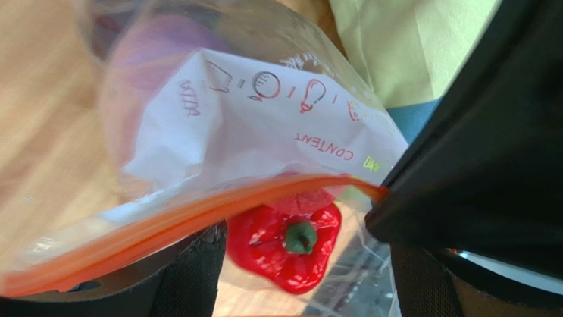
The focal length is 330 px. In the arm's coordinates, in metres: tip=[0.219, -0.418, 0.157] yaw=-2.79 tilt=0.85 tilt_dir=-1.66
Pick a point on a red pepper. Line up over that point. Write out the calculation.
Red pepper: pixel (289, 239)
Going straight down, the gripper lands at: (307, 225)
Gap right in the picture ≈ -0.008 m
Gap up in the picture ≈ -0.005 m
Picture right, in the arm's axes = (cos(yaw), sin(yaw)) = (cos(-2.79), sin(-2.79)) = (-0.939, -0.344)
Picture up, in the arm's axes = (-sin(yaw), cos(yaw)) = (0.344, -0.939)
Move = gap right * picture right + gap up * picture up = -0.008 * (-0.939, -0.344) + (-0.005) * (0.344, -0.939) = (0.006, 0.007) m
Target = tip + move = (0.219, -0.418) + (0.006, 0.007) = (0.225, -0.411) m
Length of the move = sqrt(0.006^2 + 0.007^2) = 0.009 m
Lined up before moving (within 0.02 m)? 0.009 < 0.02, so yes
